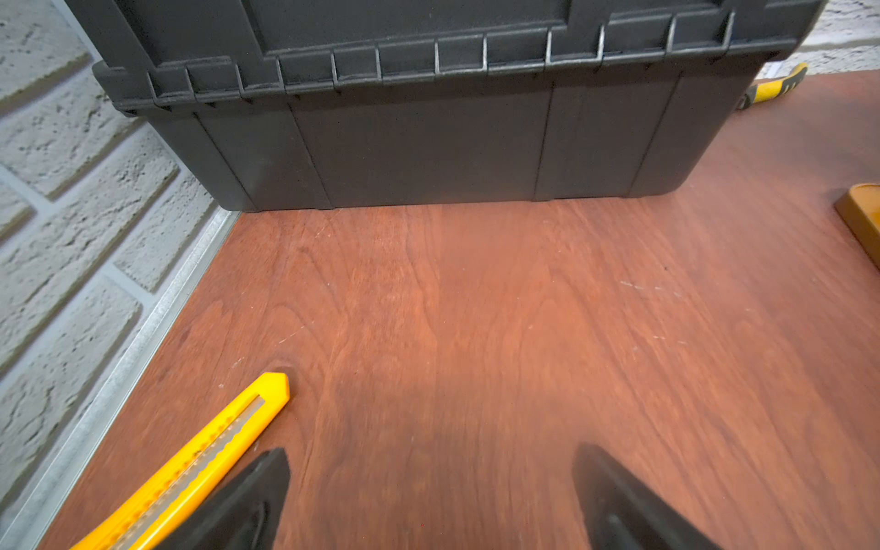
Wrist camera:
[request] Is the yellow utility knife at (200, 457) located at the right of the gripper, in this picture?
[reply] no
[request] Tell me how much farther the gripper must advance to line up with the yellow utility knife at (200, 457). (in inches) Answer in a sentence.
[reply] The forward distance from the fingertips along the approach axis to the yellow utility knife at (200, 457) is 1.9 inches.
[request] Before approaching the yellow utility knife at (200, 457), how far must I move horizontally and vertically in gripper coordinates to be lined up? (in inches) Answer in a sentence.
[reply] Aligning the claw with the yellow utility knife at (200, 457) in gripper coordinates takes 5.0 inches left and 2.6 inches down.
